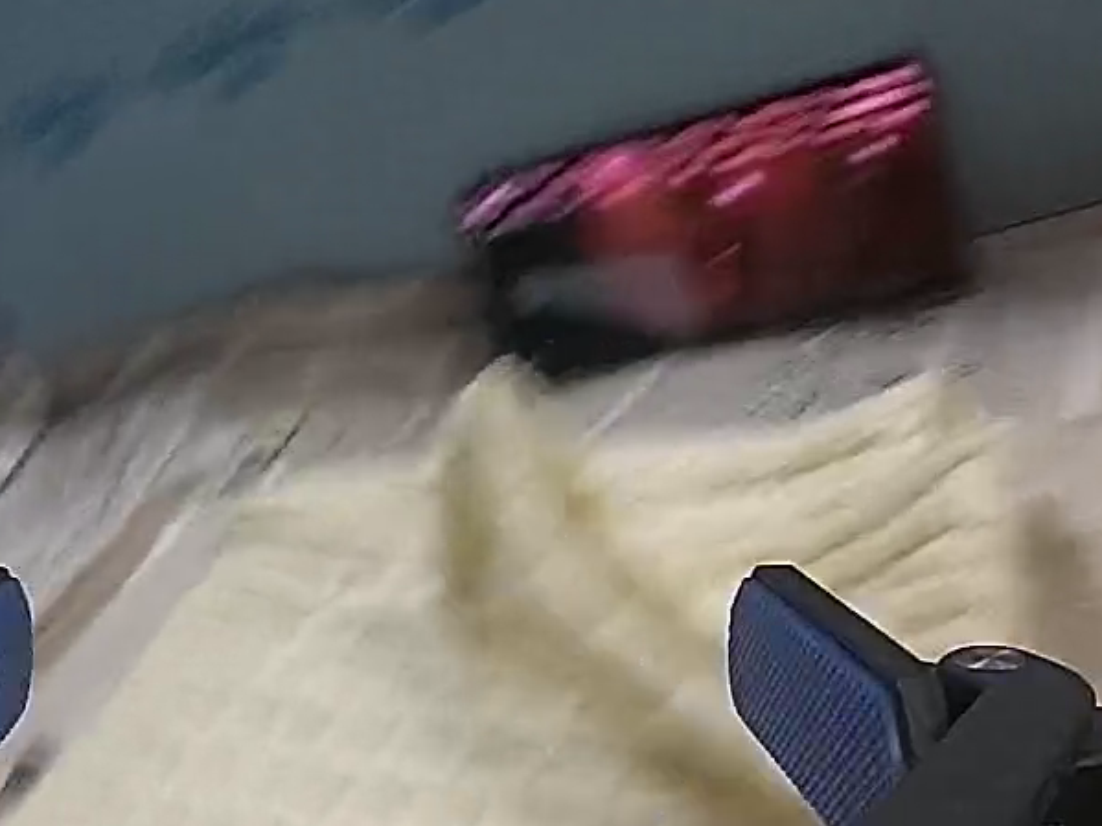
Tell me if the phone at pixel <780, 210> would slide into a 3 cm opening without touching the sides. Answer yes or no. No
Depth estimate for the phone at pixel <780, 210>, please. I'd say 41.3 cm.
